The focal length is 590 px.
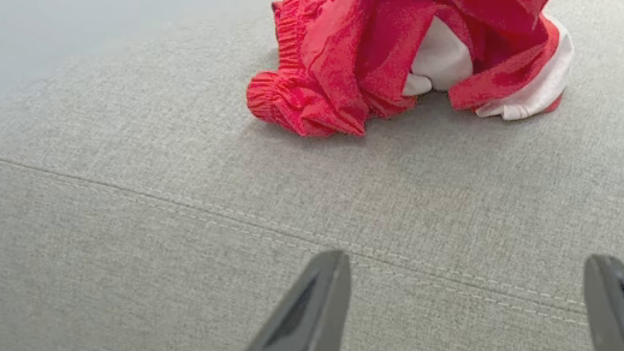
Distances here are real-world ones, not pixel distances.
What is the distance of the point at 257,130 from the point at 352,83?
6.9cm

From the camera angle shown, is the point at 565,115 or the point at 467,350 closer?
the point at 467,350

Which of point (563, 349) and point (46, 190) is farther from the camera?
point (46, 190)

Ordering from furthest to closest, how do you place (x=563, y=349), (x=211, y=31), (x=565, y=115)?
1. (x=211, y=31)
2. (x=565, y=115)
3. (x=563, y=349)

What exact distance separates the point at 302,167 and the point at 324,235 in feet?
0.153

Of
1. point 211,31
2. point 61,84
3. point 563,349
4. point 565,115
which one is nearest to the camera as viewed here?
point 563,349

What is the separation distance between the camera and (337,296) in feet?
0.318

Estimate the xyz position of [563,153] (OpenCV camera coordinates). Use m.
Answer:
(0.139, -0.014, 0.313)

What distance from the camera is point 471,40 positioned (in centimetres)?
32.6

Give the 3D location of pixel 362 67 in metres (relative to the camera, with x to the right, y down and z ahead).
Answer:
(0.028, -0.057, 0.325)

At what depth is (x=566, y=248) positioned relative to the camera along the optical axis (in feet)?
0.862

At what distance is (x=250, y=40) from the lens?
0.473m

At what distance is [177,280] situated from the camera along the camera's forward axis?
326mm

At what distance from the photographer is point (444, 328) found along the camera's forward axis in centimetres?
26.3

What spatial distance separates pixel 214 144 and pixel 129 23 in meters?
0.598

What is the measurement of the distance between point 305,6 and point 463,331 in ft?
0.756

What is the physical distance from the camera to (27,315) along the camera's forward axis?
39.1 cm

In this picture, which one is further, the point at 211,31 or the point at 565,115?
the point at 211,31

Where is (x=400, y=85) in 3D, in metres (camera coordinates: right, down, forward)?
(0.048, -0.048, 0.317)

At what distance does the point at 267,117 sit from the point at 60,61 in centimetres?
21.5

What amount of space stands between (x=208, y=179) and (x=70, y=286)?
10.3 centimetres

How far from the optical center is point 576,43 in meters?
0.469

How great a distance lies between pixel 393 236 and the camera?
11.35 inches
